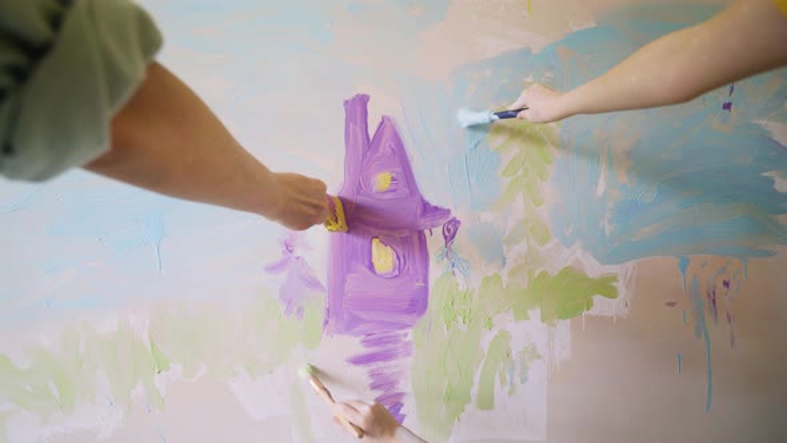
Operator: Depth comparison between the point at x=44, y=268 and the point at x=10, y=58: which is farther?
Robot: The point at x=44, y=268.
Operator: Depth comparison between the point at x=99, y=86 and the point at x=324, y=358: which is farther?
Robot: The point at x=324, y=358.
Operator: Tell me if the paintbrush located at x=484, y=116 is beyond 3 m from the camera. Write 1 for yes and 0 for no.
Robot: 0
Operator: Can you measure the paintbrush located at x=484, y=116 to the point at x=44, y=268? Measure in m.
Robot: Around 1.12 m.
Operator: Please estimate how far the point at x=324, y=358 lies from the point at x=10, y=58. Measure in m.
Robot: Around 0.96 m.
